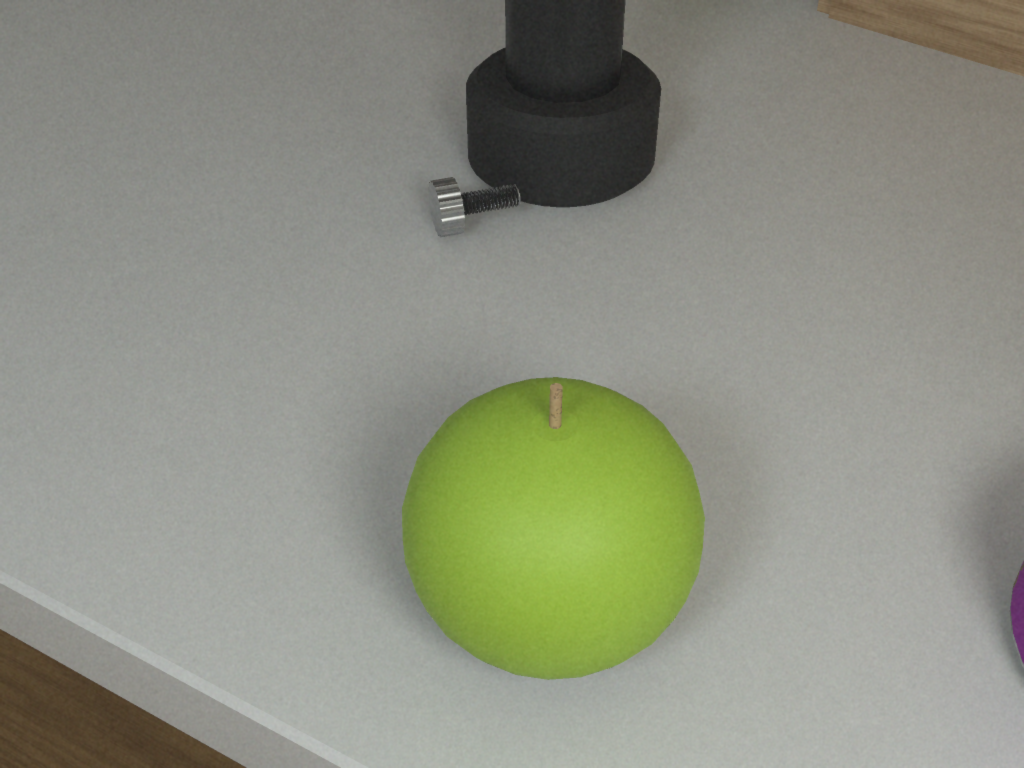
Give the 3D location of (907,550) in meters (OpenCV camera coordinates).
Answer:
(0.099, 0.042, 0.283)

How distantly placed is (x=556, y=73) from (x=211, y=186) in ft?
0.434

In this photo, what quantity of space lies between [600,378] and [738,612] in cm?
8.9

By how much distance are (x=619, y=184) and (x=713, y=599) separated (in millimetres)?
174

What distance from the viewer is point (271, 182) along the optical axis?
41.4 cm

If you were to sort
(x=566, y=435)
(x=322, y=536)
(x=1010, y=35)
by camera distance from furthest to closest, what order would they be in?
(x=1010, y=35) > (x=322, y=536) > (x=566, y=435)

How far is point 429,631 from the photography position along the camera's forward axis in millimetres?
265

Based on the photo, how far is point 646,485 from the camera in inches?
8.85

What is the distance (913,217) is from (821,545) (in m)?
0.160

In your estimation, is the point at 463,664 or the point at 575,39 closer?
the point at 463,664

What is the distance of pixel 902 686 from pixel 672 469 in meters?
0.077

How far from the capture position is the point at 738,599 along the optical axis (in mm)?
272

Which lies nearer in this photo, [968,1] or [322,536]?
[322,536]

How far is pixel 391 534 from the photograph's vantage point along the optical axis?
0.288m

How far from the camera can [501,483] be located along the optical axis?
22.2cm

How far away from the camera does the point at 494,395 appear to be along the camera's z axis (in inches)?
9.55

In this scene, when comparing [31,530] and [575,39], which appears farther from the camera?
[575,39]

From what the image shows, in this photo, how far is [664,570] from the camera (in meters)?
0.225

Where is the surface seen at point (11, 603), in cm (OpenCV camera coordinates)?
(-12.5, 5.5, 28.4)

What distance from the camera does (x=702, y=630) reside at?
26.5 centimetres

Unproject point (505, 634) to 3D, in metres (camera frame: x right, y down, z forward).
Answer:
(-0.001, 0.049, 0.224)

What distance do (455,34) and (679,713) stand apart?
35.0 centimetres

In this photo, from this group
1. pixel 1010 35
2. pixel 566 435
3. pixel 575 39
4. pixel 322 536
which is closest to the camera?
pixel 566 435
